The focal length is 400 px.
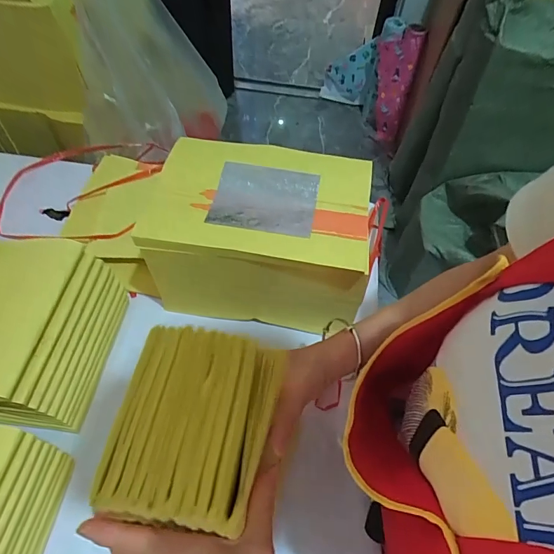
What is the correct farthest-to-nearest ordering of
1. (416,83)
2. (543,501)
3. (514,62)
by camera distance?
(416,83) > (514,62) > (543,501)

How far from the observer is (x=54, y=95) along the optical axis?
60.8cm

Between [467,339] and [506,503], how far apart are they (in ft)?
0.253

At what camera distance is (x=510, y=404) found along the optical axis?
7.01 inches

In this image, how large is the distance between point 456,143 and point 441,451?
1.289 meters

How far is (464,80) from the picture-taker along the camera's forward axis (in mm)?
1182

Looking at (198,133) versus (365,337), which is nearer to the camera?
(365,337)

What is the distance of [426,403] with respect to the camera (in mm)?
226

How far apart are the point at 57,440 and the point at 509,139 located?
4.698ft

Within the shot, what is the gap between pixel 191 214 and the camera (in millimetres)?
396

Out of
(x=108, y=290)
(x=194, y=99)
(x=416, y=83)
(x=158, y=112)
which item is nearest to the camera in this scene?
(x=108, y=290)

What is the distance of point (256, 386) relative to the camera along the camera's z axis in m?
0.259

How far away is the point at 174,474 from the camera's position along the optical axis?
222 millimetres

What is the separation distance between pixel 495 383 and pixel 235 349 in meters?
0.154

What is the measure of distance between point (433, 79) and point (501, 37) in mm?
672

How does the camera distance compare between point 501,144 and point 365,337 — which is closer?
point 365,337

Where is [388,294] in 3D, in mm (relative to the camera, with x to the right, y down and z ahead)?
(430, 67, 1536)

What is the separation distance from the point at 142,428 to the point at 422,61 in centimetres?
222.8

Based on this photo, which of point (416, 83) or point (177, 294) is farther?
point (416, 83)

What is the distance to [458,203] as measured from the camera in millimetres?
1422

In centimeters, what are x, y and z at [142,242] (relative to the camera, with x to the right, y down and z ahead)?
(-13.1, -3.3, 38.5)

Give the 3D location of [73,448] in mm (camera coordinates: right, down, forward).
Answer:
(-205, 173, 400)

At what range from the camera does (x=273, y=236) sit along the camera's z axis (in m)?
0.382
